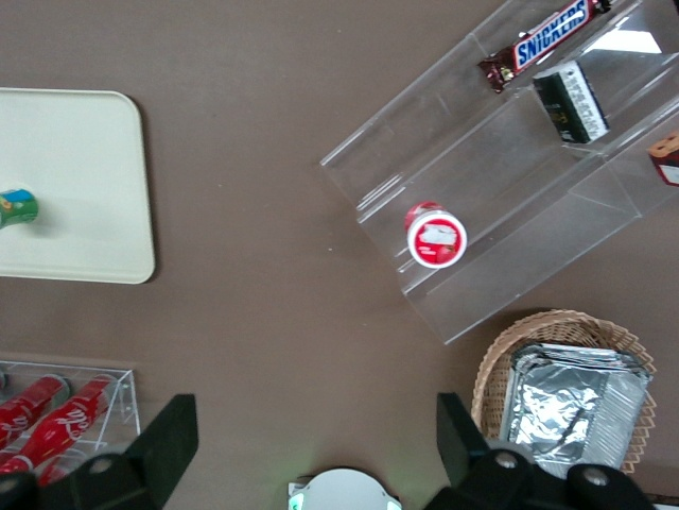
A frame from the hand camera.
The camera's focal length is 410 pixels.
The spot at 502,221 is 2.4cm above the tabletop.
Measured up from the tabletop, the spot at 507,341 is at 4.1cm.
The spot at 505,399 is 6.7cm above the tabletop.
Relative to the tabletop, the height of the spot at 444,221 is 17.2cm.
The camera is 55.3cm above the tabletop.
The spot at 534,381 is 7.2cm above the tabletop.
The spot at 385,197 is 0.0cm above the tabletop.
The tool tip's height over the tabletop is 42.0cm.
